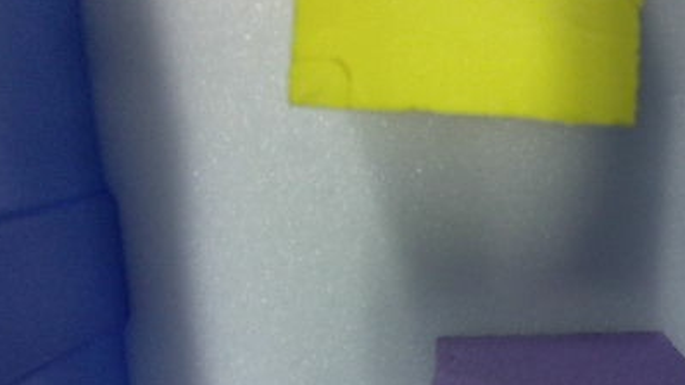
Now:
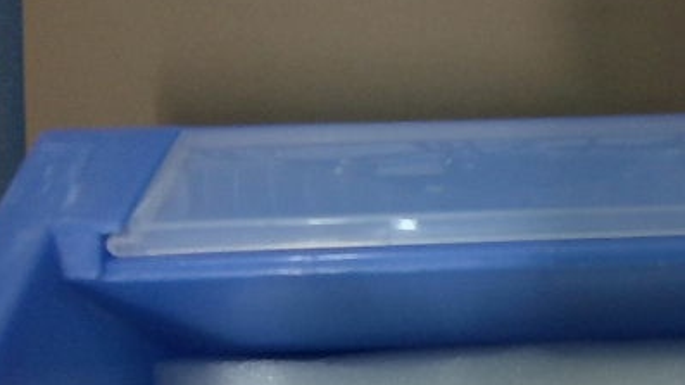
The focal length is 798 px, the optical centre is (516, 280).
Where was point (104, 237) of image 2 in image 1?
out of view
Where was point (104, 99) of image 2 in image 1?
out of view
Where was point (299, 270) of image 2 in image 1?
out of view
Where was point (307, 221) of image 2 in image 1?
out of view
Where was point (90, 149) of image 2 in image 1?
out of view
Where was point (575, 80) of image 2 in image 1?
out of view
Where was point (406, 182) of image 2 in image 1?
out of view
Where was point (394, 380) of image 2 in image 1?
out of view
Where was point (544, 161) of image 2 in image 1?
out of view
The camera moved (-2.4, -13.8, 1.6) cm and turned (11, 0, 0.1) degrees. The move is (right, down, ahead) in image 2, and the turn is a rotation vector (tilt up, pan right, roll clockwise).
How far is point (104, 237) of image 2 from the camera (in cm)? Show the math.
Match in image 1: out of view, so can't triangulate
Depth ≈ 14.5 cm
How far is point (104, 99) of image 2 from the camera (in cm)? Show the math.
Match in image 1: out of view, so can't triangulate
Depth ≈ 21.1 cm
